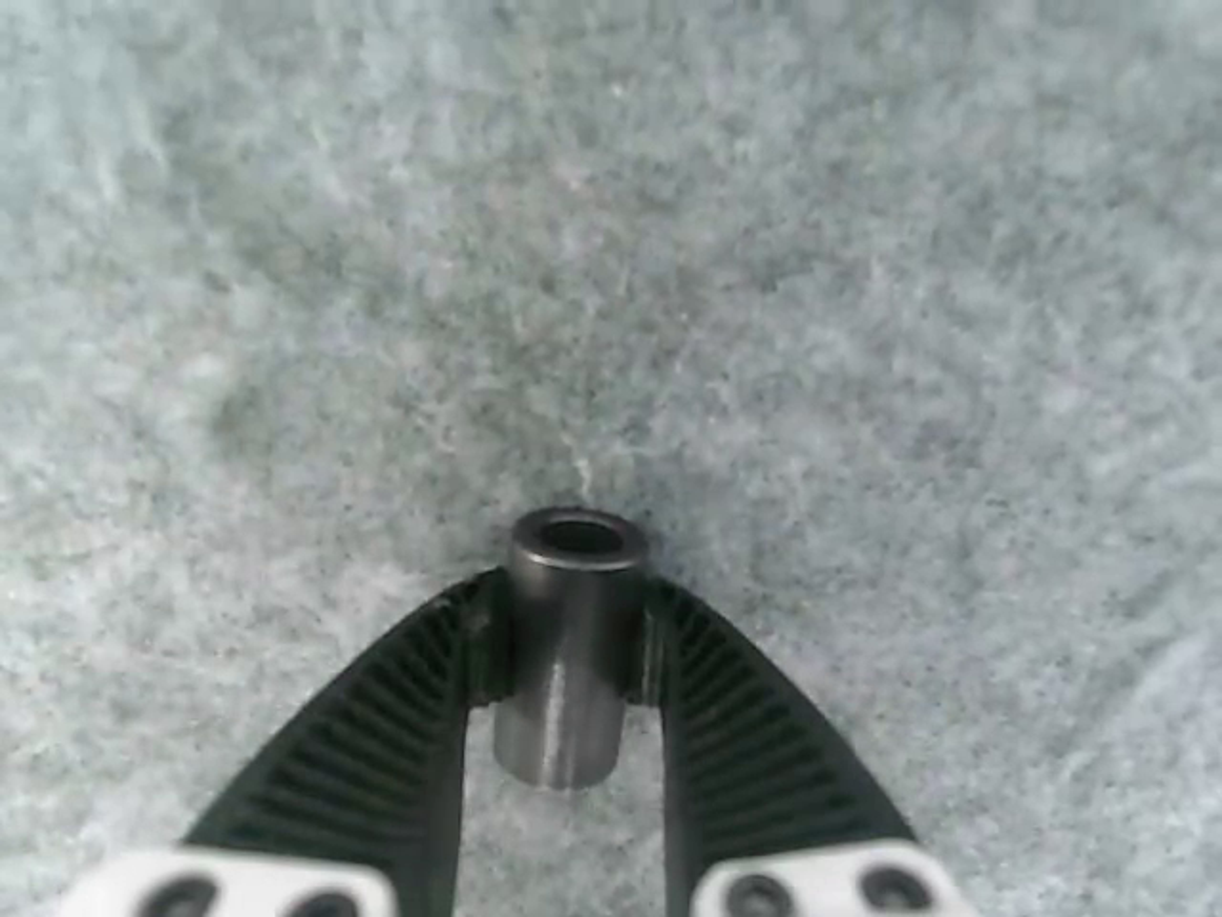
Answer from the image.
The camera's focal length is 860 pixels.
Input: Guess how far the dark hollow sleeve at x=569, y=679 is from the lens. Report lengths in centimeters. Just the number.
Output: 11.2
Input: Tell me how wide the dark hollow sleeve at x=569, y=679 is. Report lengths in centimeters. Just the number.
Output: 1.8
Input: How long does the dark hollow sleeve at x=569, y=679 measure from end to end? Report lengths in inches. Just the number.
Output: 1.5
